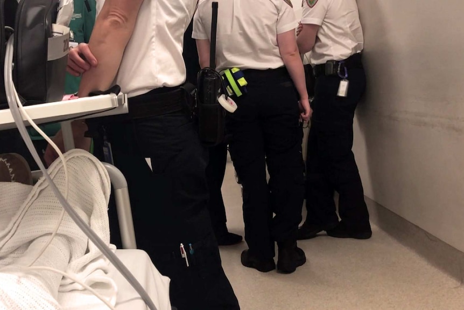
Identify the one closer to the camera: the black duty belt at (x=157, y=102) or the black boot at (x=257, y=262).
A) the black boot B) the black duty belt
B)
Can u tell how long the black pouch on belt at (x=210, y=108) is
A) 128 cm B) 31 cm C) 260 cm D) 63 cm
B)
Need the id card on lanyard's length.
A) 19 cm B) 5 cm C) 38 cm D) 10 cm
A)
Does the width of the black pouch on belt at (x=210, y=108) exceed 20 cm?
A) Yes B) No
B)
